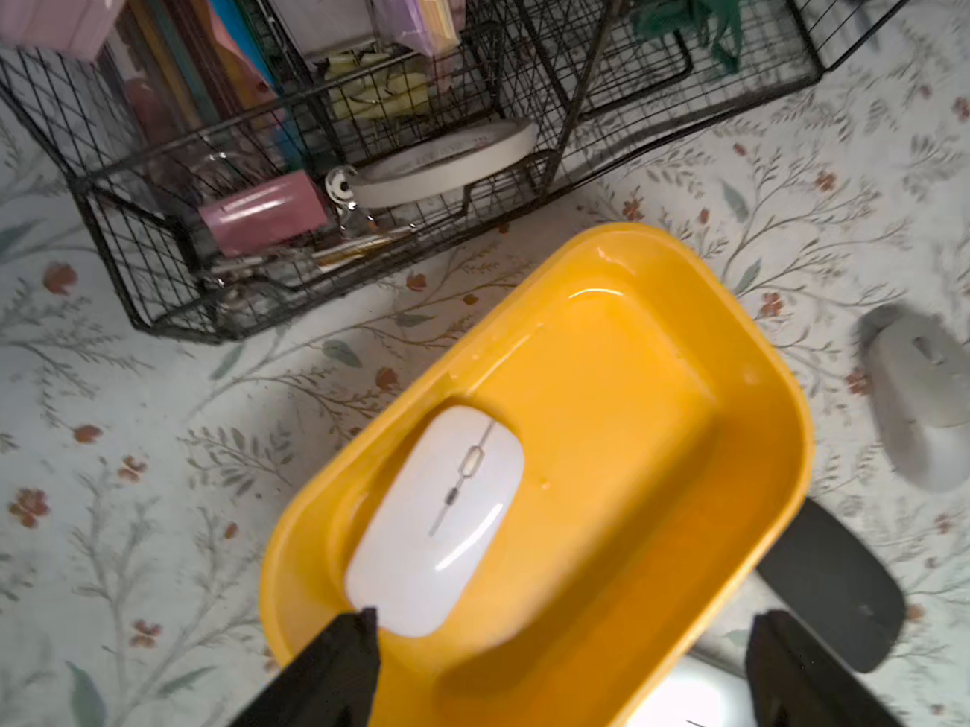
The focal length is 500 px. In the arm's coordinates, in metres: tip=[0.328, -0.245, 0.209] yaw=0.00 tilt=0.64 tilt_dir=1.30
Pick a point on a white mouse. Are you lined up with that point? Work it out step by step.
White mouse: at (436, 518)
Where the gripper would land if lowered vertically: (490, 509)
Error right in the image ≈ -0.026 m
Error up in the image ≈ -0.003 m
Image right, in the arm's axes = (cos(yaw), sin(yaw)) = (cos(0.00), sin(0.00)) = (1.000, 0.000)
Image up, in the arm's axes = (-sin(yaw), cos(yaw)) = (0.000, 1.000)
Move = error right * image right + error up * image up = -0.026 * (1.000, 0.000) + (-0.003) * (0.000, 1.000) = (-0.026, -0.003) m
New position = tip + move = (0.328, -0.245) + (-0.026, -0.003) = (0.302, -0.248) m
Distance to move = sqrt((-0.026)^2 + (-0.003)^2) = 0.026 m
Lined up (within 0.02 m)? 0.026 >= 0.02, so no
